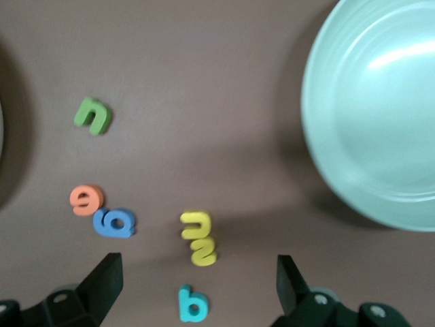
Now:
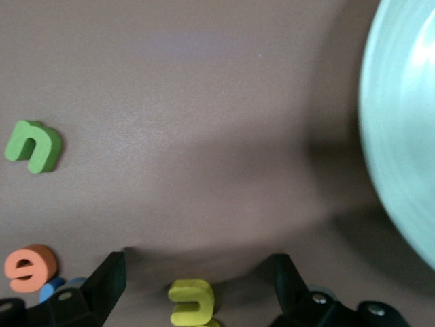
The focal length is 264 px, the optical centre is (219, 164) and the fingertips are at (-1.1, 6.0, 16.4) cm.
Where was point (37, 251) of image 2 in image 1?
[92, 188]
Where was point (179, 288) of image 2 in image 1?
[188, 213]
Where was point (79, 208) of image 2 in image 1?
[121, 161]
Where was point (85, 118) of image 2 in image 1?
[128, 97]
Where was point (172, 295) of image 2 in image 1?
[183, 218]
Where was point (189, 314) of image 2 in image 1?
[194, 231]
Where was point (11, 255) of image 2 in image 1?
[75, 189]
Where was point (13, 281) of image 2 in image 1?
[76, 207]
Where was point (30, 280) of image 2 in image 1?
[87, 207]
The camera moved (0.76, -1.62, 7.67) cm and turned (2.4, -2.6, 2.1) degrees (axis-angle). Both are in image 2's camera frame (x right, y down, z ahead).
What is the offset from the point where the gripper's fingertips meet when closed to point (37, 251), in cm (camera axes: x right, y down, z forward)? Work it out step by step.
Match in image 1: (92, 188)
Lens distortion: small
Without the rotation = (92, 188) rotated by (-2.4, 2.6, -2.1) degrees = (107, 203)
Shift in x = 107 - 37 = 70 px
Pixels from centre = 107 - 219 = -112 px
Depth = (focal length * move right - pixels from centre * move ahead) / shift = (264 * 0.76 - (-112) * 7.67) / 70 = (200.64 - (-859.04)) / 70 = 1059.68 / 70 = 15.1 cm
Right of the camera = (x - centre x) * depth / focal length = (37 - 219) * 15.1 / 264 = -10.4 cm
Down from the camera = (y - centre y) * depth / focal length = (251 - 164) * 15.1 / 264 = 5.0 cm
Offset = (right, down, depth) - fingertips = (-10.4, 5.0, 15.1) - (-1.1, 6.0, 16.4) = (-9.3, -1.0, -1.3) cm
Would the fingertips close on that exact spot? no
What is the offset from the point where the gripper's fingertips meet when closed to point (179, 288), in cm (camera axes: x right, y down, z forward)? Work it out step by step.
Match in image 1: (188, 213)
Lens distortion: small
Without the rotation = (188, 213) rotated by (-2.4, 2.6, -2.1) degrees = (202, 225)
Shift in y = 225 - 288 = -63 px
Pixels from centre = 225 - 164 = 61 px
Depth = (focal length * move down - pixels from centre * move ahead) / shift = (264 * (-1.62) - 61 * 7.67) / (-63) = (-427.68 - 467.87) / (-63) = -895.55 / (-63) = 14.2 cm
Right of the camera = (x - centre x) * depth / focal length = (179 - 219) * 14.2 / 264 = -2.2 cm
Down from the camera = (y - centre y) * depth / focal length = (288 - 164) * 14.2 / 264 = 6.7 cm
Offset = (right, down, depth) - fingertips = (-2.2, 6.7, 14.2) - (-1.1, 6.0, 16.4) = (-1.1, 0.7, -2.2) cm
Would the fingertips close on that exact spot? yes
